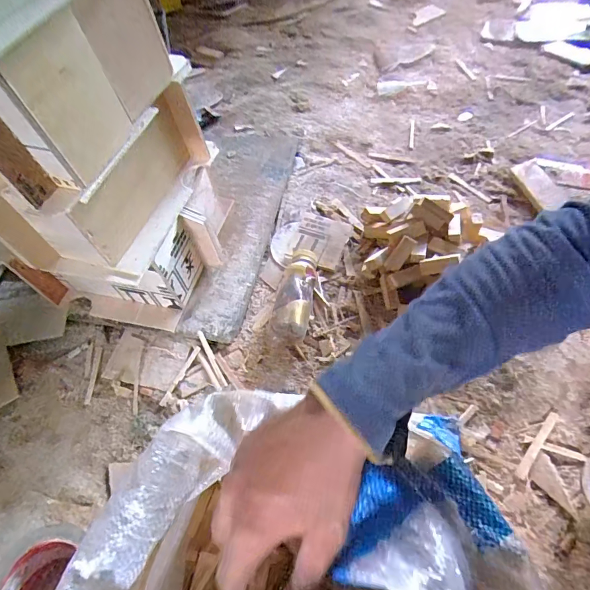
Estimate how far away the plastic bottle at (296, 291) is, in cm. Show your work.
Edges: (306, 249), (286, 342)
True size ≈ 14.0 cm
Apparent size = √((306 - 286)² + (342 - 249)²) = 95 px
Focal length ≈ 400 px
Distance from the camera = focal length × true size / apparent size = 400 × 14.0 / 95 = 58.9 cm
